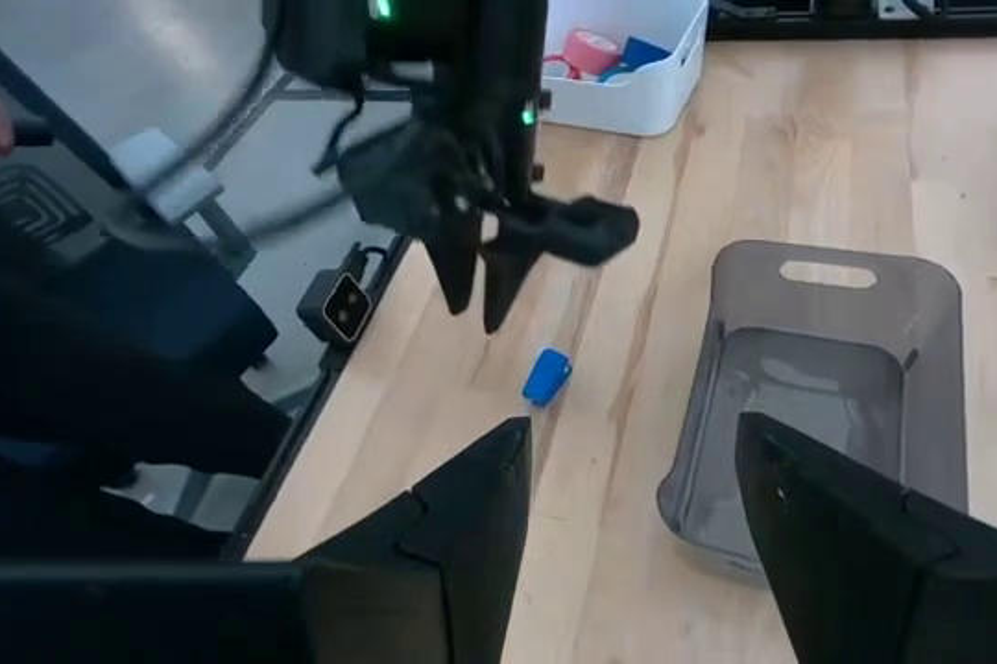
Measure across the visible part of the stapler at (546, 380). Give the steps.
Physical size ≈ 4.3 cm
Edge pixels: (533, 406), (561, 351)
Size in pixels = √((561 − 533)² + (406 − 351)²) = 62 px
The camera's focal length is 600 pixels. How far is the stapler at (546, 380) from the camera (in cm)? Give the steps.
Depth = focal length × physical size ÷ size in pixels = 600 × 4.3 ÷ 62 = 41.6 cm
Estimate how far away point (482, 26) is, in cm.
27.8
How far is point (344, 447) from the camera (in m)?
0.436
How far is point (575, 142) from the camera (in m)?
0.595
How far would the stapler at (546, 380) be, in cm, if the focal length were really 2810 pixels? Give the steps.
Depth = focal length × physical size ÷ size in pixels = 2810 × 4.3 ÷ 62 = 194.9 cm
